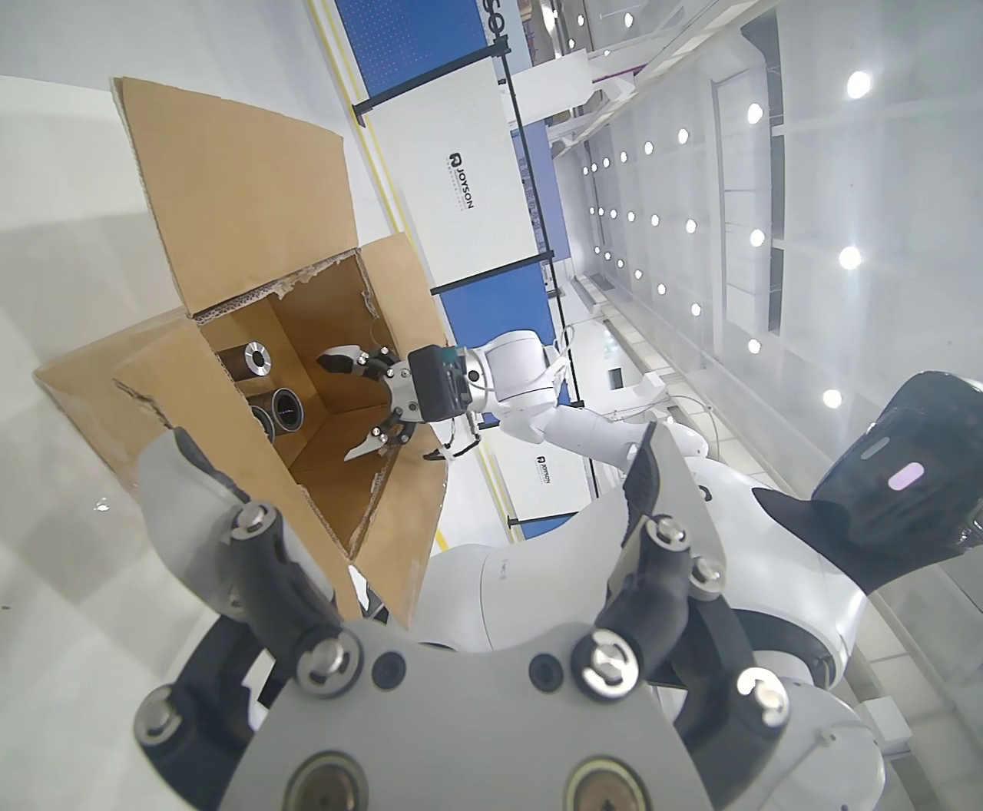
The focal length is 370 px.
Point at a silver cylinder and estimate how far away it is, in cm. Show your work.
Location: (281, 404)
Opposite edges: (271, 392), (283, 432)
Size in the image = sqrt((283 - 271)**2 + (432 - 392)**2) = 42 px
Real size ~ 4.5 cm
Depth = focal length * real size / size in the image = 370 * 4.5 / 42 = 39.6 cm
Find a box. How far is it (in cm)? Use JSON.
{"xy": [247, 190], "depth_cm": 25.2}
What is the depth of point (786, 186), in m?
4.001
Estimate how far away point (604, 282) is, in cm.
734.1
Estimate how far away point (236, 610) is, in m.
0.078
